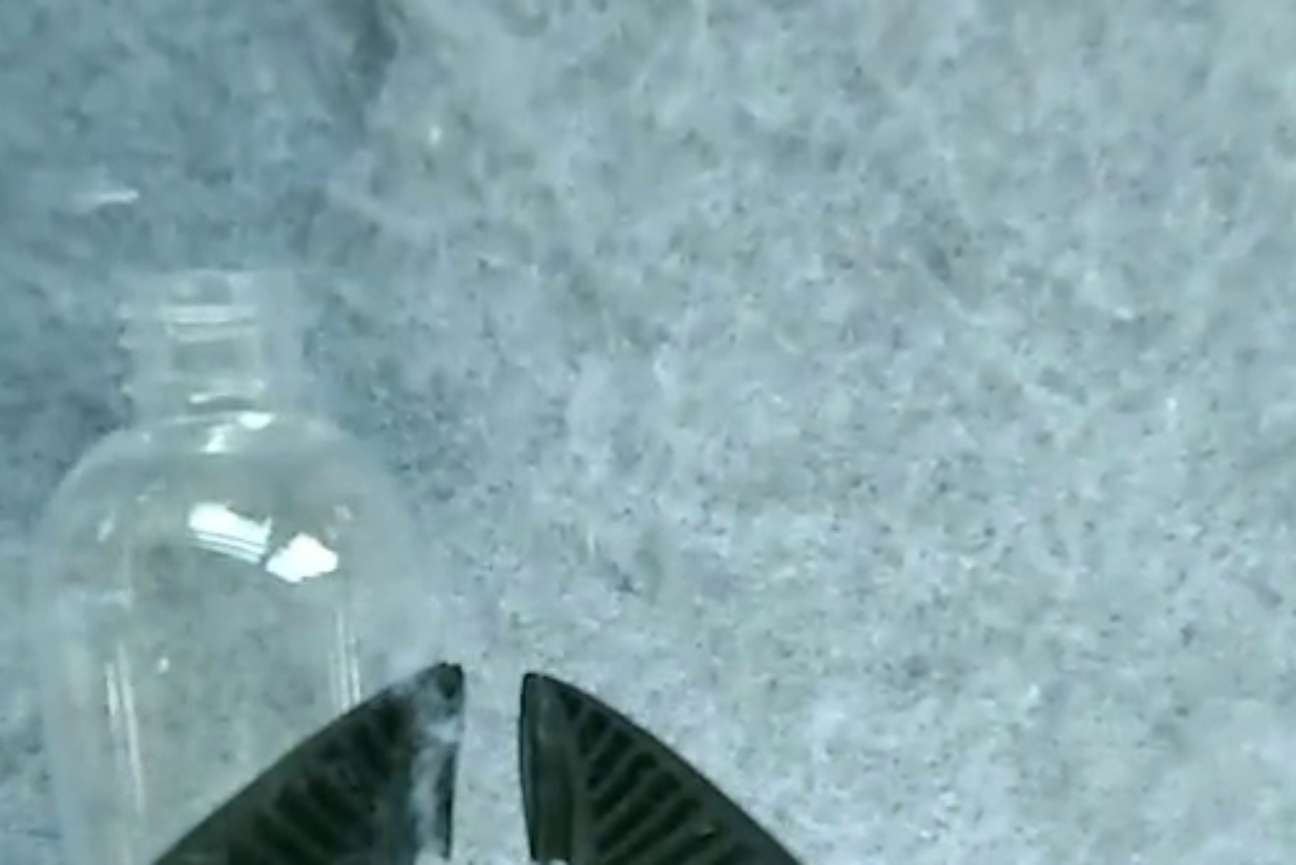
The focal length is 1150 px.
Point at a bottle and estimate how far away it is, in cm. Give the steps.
Position in the image: (228, 572)
Opposite edges: (34, 609), (422, 566)
Apparent span = sqrt((422 - 34)^2 + (609 - 566)^2) = 390 px
Real span ≈ 4.8 cm
Distance from the camera = focal length * real span / apparent span = 1150 * 4.8 / 390 = 14.2 cm
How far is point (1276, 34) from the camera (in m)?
0.153
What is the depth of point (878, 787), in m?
0.164
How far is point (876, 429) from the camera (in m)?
0.155
